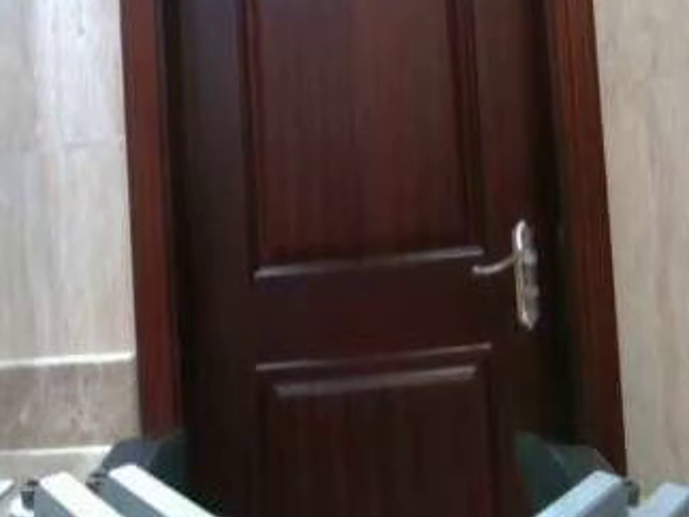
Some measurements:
<question>Depth estimate for pixel [491, 280], please.</question>
<answer>133 centimeters</answer>
<question>Depth estimate for pixel [280, 424], please.</question>
<answer>134 centimeters</answer>
<question>Depth estimate for pixel [461, 321], please.</question>
<answer>133 centimeters</answer>
<question>Depth estimate for pixel [242, 342], please.</question>
<answer>134 centimeters</answer>
<question>Depth estimate for pixel [216, 387], please.</question>
<answer>134 centimeters</answer>
<question>Depth estimate for pixel [495, 231], please.</question>
<answer>133 centimeters</answer>
